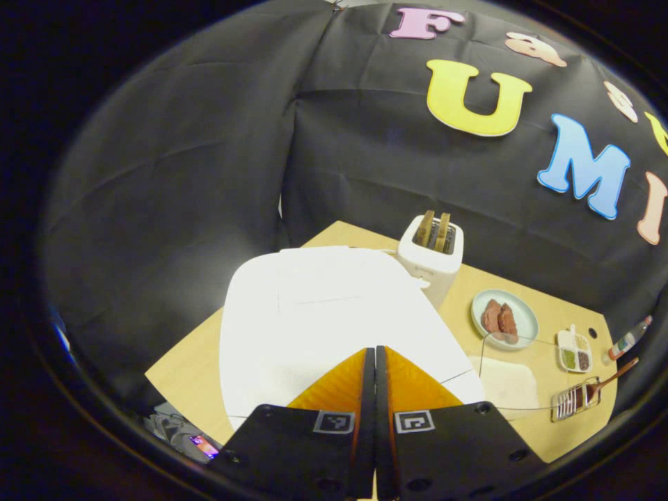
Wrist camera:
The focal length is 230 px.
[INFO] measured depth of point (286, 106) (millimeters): 728
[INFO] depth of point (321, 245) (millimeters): 759
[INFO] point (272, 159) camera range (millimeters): 831
